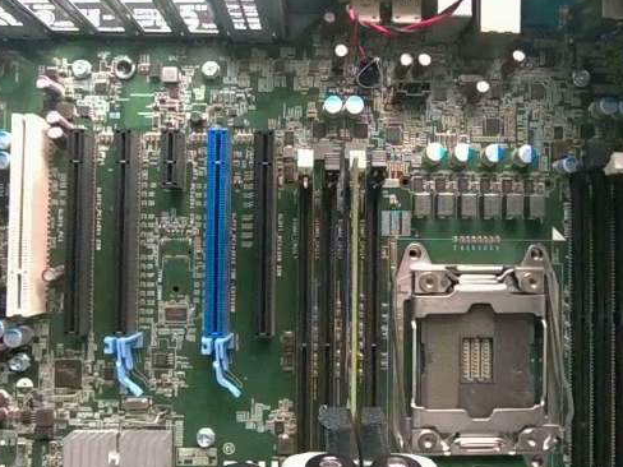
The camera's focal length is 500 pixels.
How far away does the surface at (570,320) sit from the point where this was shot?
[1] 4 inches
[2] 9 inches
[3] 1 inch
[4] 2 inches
2

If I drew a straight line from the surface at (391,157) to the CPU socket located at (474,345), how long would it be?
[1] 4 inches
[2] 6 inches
1

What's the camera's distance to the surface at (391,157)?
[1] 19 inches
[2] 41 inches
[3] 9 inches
3

